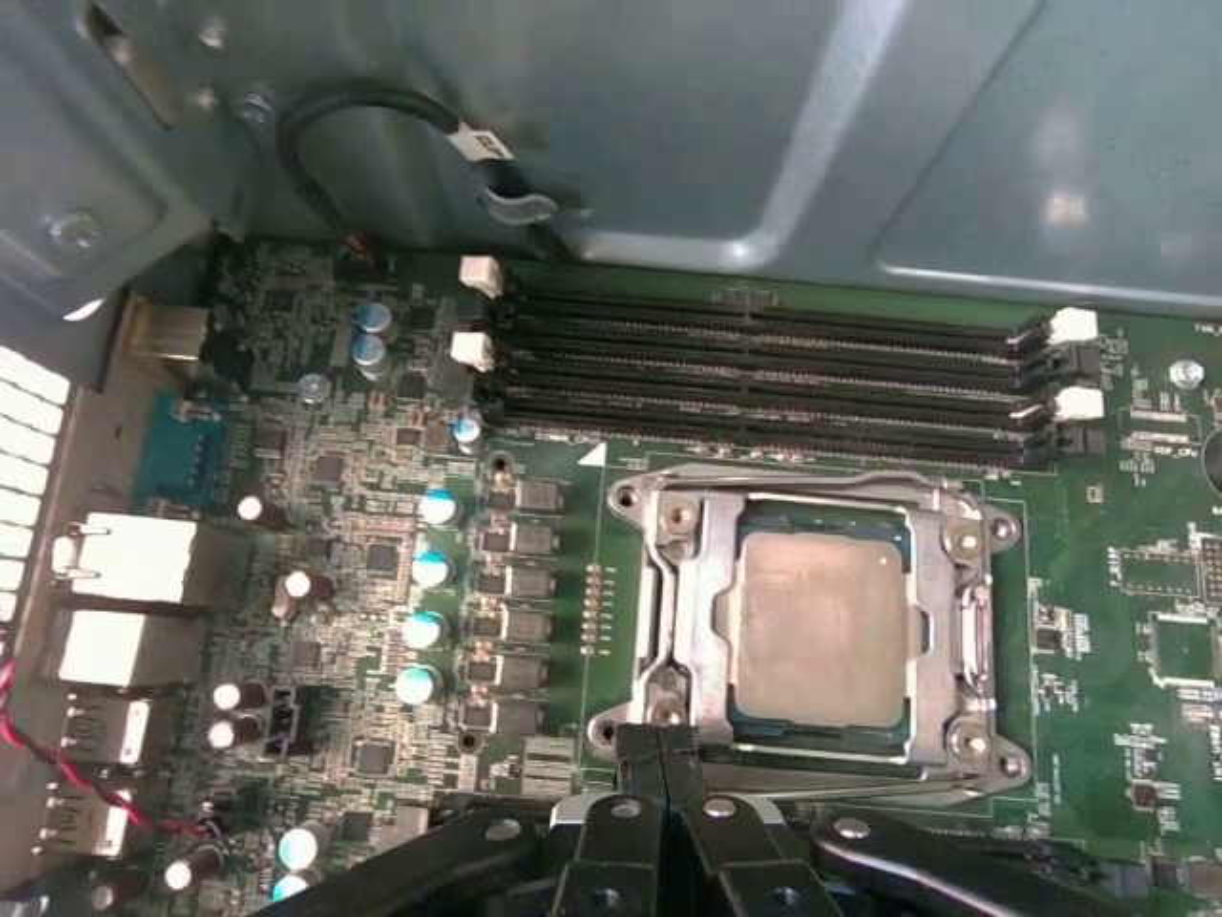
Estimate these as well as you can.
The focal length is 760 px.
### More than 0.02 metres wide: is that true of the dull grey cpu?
Yes.

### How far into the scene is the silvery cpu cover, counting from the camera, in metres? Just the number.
0.184

